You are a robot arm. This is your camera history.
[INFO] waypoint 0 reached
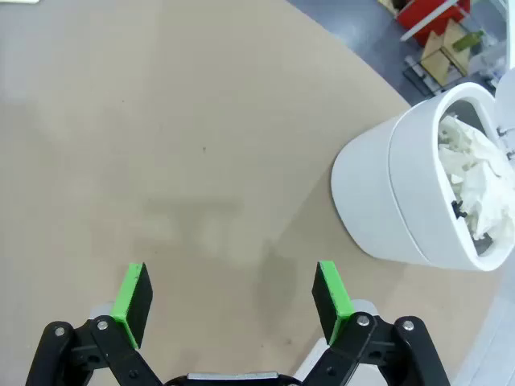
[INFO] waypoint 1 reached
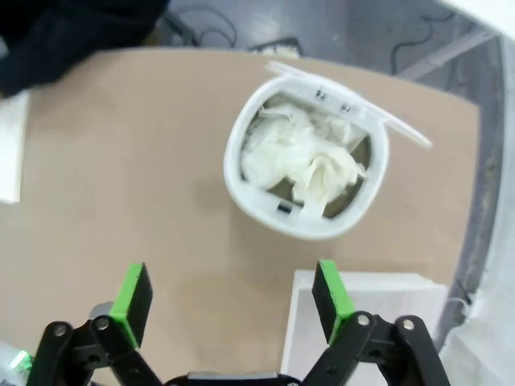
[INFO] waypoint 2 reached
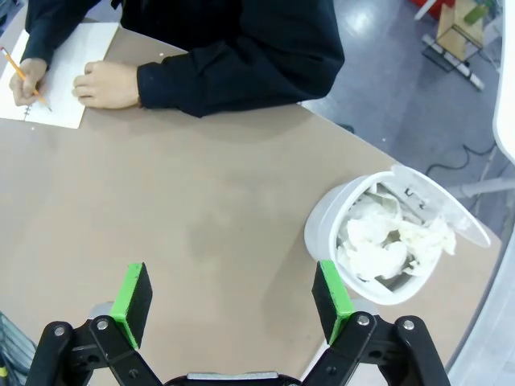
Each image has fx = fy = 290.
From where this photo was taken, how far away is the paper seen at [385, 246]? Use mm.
285mm
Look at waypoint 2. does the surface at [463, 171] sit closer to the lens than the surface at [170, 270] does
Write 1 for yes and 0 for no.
0
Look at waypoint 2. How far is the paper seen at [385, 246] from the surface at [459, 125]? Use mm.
1593mm
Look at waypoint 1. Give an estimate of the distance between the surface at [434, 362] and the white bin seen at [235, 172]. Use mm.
197mm
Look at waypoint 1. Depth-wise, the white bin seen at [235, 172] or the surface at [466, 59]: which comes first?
The white bin seen at [235, 172]
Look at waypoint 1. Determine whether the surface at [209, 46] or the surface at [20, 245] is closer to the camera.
The surface at [20, 245]
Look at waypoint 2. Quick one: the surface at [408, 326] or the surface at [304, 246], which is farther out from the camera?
The surface at [304, 246]
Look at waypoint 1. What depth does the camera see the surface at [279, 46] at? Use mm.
1089mm
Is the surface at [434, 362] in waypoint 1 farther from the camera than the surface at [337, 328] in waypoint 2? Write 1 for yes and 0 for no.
0
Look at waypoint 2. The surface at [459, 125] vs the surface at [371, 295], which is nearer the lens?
The surface at [371, 295]
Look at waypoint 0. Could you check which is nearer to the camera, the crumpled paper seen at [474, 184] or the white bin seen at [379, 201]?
The crumpled paper
